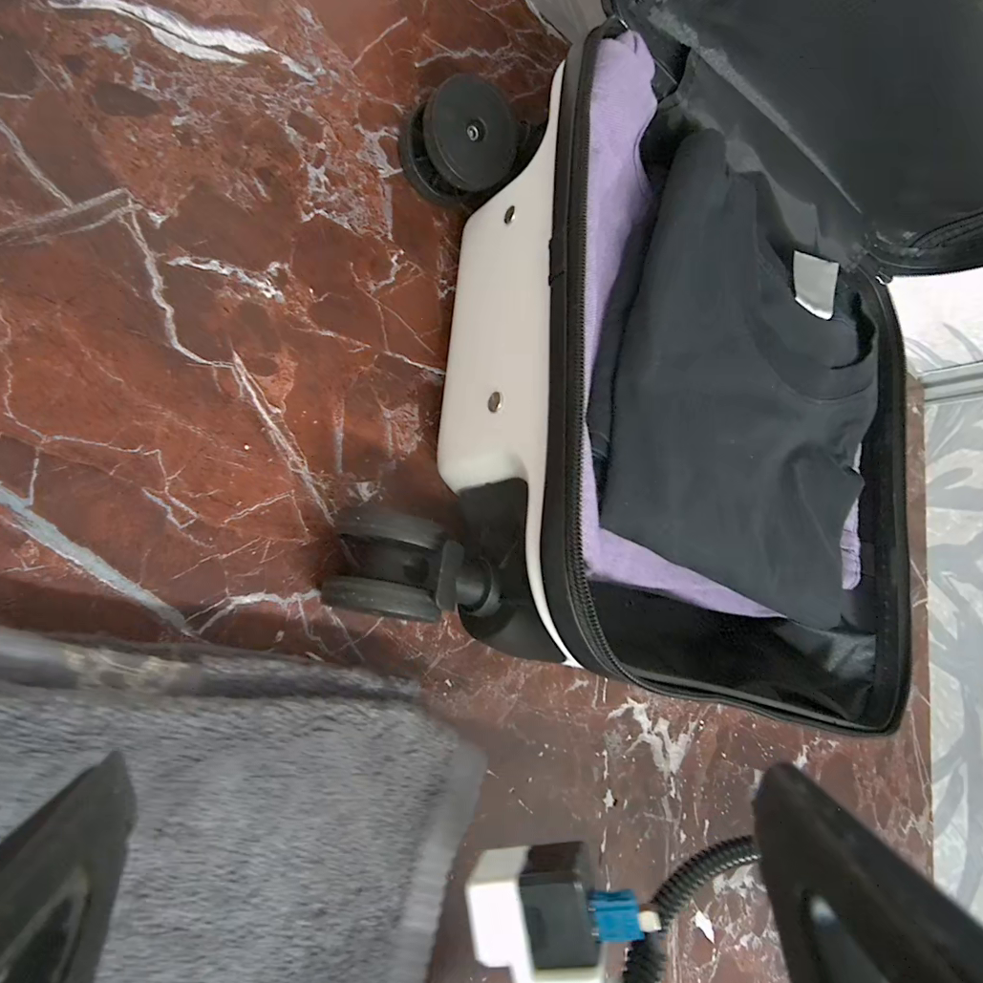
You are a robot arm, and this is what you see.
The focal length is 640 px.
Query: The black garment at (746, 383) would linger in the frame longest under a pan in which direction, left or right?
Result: Right
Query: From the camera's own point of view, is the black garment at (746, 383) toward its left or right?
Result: Right
